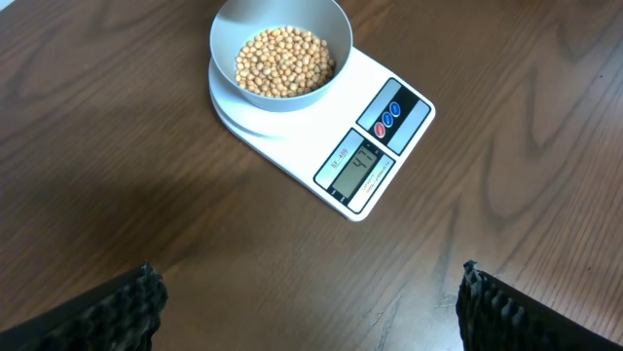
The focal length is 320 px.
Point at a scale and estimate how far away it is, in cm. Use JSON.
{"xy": [341, 142], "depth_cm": 30.9}
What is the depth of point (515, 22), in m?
0.392
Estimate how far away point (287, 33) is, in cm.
31.3
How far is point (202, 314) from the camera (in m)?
0.279
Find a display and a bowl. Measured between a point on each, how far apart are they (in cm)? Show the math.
Display: at (364, 159), depth ≈ 30.9 cm
Bowl: at (247, 16), depth ≈ 29.4 cm
Difference in the image plane ≈ 17.4 cm
Depth difference = 30.9 − 29.4 = 1.5 cm
Total distance = √(difference in the image plane² + depth difference²) = √(17.4² + 1.5²) = 17.5 cm
